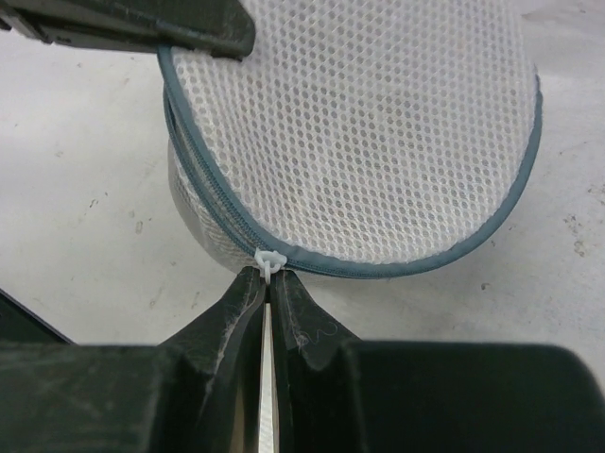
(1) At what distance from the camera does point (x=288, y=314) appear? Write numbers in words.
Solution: Ten centimetres.
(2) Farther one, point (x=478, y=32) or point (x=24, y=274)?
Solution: Point (x=24, y=274).
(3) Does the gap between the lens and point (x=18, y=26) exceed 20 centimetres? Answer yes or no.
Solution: No.
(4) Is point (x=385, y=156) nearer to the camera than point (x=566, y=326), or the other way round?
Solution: Point (x=385, y=156).
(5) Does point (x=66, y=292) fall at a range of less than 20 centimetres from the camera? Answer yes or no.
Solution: No.
